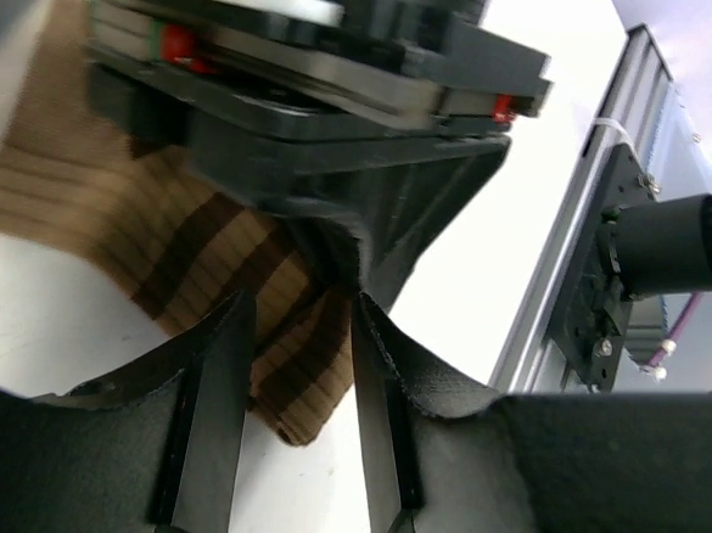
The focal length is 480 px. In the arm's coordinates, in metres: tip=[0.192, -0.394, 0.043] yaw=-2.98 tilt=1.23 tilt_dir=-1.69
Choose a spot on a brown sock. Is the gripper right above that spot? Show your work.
Brown sock: pixel (213, 265)
Where the gripper would land: (264, 307)
Offset right in the picture: about -0.020 m
Offset up in the picture: about 0.012 m
Picture right, in the arm's axes = (cos(yaw), sin(yaw)) = (cos(-2.98), sin(-2.98)) = (-0.987, -0.161)
Picture up, in the arm's axes = (-sin(yaw), cos(yaw)) = (0.161, -0.987)
Move = offset right * picture right + offset up * picture up = -0.020 * (-0.987, -0.161) + 0.012 * (0.161, -0.987) = (0.022, -0.009) m
New position = tip + move = (0.192, -0.394) + (0.022, -0.009) = (0.214, -0.403) m
Length of the move = sqrt(0.022^2 + (-0.009)^2) = 0.024 m
Lined up (within 0.02 m)? 0.024 >= 0.02, so no
